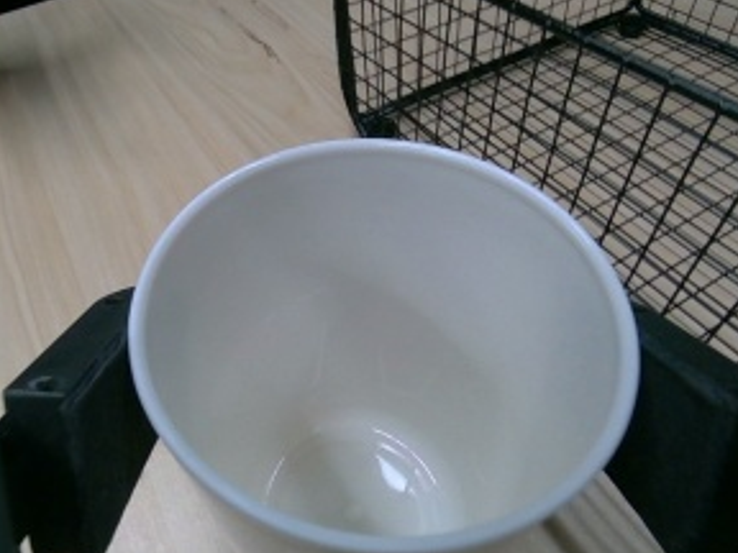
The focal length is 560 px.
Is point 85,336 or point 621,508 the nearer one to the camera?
point 85,336

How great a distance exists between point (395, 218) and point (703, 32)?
342 millimetres

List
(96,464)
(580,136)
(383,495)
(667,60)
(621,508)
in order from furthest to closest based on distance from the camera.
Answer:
1. (667,60)
2. (580,136)
3. (621,508)
4. (383,495)
5. (96,464)

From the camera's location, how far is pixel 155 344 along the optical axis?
71 mm

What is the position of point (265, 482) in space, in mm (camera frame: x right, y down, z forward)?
(-25, 50, 134)

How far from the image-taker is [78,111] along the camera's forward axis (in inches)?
12.50

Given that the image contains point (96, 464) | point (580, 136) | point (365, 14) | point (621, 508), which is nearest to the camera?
point (96, 464)

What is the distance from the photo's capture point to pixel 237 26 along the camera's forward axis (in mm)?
379

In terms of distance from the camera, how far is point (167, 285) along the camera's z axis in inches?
3.00

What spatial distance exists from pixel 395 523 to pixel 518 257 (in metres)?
0.075

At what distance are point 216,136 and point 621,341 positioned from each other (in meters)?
0.267

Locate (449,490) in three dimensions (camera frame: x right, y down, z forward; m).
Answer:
(0.019, 0.051, 0.136)

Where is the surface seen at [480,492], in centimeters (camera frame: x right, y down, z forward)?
(2.2, 4.4, 11.7)

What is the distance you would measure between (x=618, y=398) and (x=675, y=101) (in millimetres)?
290

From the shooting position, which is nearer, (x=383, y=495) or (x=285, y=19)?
(x=383, y=495)

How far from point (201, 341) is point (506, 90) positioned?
27.3 centimetres

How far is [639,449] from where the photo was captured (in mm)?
79

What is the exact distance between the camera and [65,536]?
0.065 metres

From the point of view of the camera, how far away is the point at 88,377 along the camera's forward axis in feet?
0.211

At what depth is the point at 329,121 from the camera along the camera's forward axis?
30.5 cm

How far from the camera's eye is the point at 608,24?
0.351 meters

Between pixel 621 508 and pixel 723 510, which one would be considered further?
pixel 621 508

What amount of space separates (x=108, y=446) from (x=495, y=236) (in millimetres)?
64
